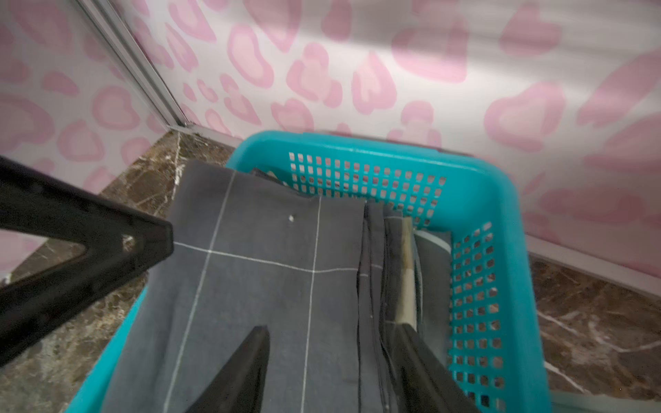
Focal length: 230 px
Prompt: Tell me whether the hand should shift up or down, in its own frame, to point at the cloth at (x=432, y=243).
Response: Down.

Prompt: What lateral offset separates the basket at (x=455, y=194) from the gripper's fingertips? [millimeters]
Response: Right: 124 millimeters.

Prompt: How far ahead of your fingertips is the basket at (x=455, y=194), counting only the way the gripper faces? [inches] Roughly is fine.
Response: 6 inches.

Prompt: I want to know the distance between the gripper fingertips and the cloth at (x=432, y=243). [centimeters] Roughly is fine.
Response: 18 centimeters.

